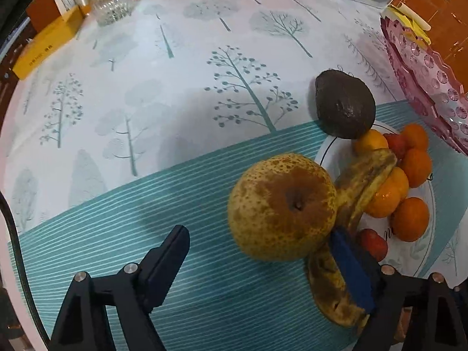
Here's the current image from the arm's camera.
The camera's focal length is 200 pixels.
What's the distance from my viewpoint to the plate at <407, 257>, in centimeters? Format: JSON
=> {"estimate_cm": 16.3}
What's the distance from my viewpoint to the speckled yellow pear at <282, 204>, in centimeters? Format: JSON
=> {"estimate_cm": 9.7}
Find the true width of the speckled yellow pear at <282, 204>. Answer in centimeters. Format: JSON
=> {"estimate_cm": 6.2}
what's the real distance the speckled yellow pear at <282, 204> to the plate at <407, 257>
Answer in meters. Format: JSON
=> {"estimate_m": 0.190}
